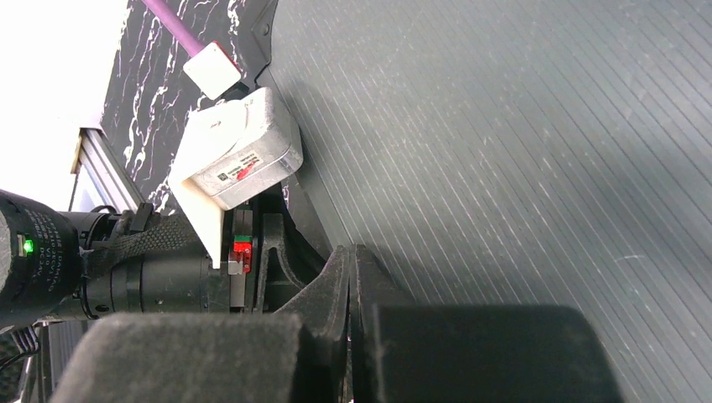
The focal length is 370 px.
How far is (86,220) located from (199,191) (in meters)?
0.087

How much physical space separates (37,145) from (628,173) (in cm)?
75.6

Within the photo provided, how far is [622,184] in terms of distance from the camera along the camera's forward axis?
9.9 centimetres

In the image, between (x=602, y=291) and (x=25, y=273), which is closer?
(x=602, y=291)

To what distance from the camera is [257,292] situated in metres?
0.186

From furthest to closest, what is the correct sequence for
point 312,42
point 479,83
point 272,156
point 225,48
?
point 225,48 → point 312,42 → point 272,156 → point 479,83

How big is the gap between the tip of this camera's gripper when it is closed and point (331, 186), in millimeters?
29

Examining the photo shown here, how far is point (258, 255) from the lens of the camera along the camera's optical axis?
17.5 cm

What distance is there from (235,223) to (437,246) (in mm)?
98

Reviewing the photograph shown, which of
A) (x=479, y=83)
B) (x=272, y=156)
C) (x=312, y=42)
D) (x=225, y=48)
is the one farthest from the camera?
(x=225, y=48)

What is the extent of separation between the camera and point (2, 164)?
0.559m

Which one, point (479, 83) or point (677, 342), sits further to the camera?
point (479, 83)

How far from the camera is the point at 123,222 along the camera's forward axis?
0.186 m

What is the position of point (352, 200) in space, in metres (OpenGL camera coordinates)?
(-0.002, 0.002, -0.155)

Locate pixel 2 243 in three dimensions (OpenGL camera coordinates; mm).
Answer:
(-126, -14, -129)

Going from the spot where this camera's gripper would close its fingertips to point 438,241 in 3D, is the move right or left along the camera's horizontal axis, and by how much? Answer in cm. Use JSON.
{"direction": "right", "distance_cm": 3.8}

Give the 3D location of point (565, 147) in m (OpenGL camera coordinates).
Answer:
(0.062, 0.017, -0.107)

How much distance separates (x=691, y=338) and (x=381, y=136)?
111mm

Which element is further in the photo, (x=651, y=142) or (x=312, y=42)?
(x=312, y=42)

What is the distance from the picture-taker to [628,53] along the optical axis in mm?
97

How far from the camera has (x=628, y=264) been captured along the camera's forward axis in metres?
0.098

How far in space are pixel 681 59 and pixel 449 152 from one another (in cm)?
6.4

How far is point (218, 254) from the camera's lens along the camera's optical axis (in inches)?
6.41

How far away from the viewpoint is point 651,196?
0.312ft

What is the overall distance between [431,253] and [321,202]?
0.057m

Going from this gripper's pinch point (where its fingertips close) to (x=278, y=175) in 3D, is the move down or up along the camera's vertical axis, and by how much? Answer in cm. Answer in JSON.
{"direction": "up", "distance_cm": 2.9}

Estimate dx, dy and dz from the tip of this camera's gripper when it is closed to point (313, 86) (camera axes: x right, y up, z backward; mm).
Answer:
(-12, 71, -16)
